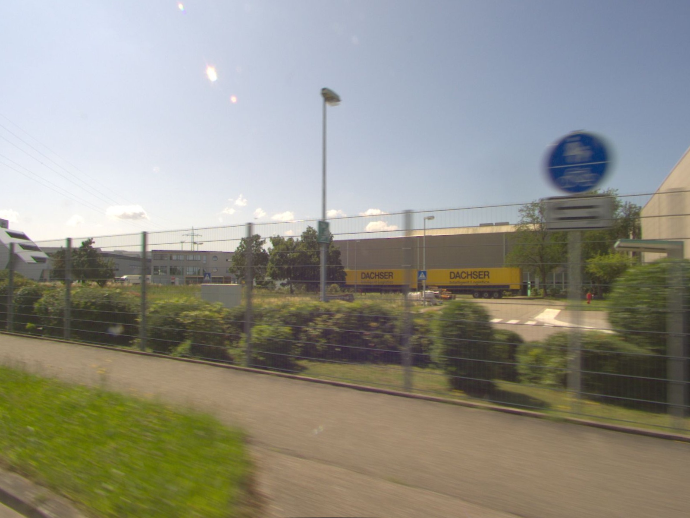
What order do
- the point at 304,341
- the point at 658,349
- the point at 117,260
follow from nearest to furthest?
1. the point at 658,349
2. the point at 117,260
3. the point at 304,341

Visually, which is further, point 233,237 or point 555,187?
point 233,237

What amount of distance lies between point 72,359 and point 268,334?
3258mm

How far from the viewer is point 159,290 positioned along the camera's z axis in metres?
7.27

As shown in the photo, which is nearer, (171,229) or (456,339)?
(456,339)

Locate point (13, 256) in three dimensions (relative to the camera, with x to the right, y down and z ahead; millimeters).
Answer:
(-8013, -52, 9906)

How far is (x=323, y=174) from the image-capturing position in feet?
41.3

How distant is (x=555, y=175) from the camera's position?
4378 mm

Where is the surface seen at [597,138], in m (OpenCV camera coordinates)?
(2.45, -1.12, 4.25)

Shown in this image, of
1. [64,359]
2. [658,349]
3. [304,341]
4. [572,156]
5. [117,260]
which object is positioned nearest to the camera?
[572,156]

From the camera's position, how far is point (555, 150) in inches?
173

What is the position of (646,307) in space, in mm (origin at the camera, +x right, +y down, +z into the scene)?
(4243, 660, 6150)

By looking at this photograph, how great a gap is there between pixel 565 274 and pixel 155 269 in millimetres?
71502

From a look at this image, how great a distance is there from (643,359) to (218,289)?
1607 cm

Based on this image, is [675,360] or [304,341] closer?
[675,360]

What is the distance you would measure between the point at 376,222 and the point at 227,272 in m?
2.52

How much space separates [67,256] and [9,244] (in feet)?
9.11

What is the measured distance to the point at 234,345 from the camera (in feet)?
31.4

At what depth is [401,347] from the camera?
1042 cm

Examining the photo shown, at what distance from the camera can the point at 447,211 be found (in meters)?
4.85

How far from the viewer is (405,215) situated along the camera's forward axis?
506 centimetres

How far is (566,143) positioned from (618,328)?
377 centimetres

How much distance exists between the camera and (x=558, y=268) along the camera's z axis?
6838cm
